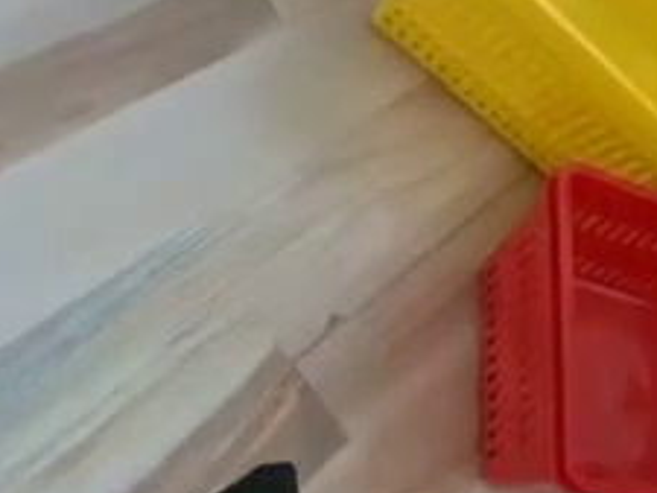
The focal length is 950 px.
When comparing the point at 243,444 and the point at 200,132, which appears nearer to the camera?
the point at 243,444

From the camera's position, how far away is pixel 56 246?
11.33 inches

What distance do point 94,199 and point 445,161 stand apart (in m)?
0.14

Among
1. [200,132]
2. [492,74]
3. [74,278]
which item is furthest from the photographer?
[492,74]

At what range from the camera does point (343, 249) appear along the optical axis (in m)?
0.34

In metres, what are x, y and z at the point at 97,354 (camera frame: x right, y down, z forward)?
(-0.066, 0.032, 0.282)

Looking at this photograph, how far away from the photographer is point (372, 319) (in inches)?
13.06

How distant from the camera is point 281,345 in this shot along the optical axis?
311 millimetres

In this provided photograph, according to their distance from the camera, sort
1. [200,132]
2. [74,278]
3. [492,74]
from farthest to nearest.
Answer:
[492,74]
[200,132]
[74,278]

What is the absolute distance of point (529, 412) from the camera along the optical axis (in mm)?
310

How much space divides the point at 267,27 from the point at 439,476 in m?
0.17

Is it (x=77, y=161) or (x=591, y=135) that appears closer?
(x=77, y=161)

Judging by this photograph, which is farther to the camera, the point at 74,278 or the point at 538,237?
the point at 538,237

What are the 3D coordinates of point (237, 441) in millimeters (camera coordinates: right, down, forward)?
(-27, 60, 292)

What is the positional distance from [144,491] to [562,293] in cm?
14.6

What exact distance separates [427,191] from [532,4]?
0.263 feet

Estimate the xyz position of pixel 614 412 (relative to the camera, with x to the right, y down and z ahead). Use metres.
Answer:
(0.116, 0.067, 0.368)

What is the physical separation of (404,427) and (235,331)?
0.07m

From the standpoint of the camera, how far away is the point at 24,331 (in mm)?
274

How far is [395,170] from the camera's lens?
361 millimetres

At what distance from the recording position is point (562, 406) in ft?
0.96

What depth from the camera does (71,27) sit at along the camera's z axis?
0.32m

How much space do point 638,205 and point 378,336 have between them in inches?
4.20
